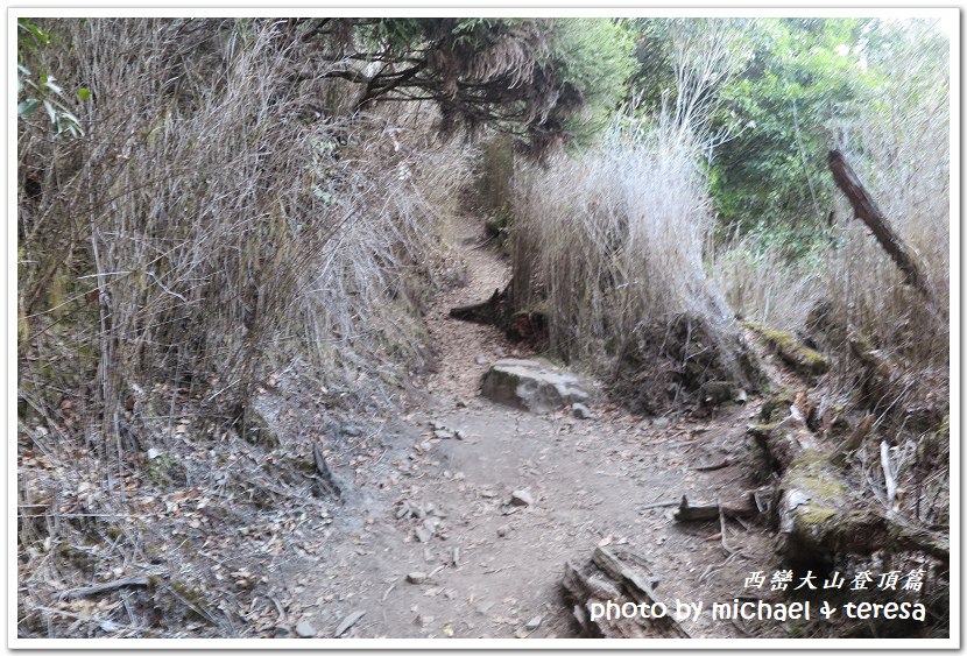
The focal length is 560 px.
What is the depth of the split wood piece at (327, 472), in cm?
290.4
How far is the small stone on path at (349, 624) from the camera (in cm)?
198.4
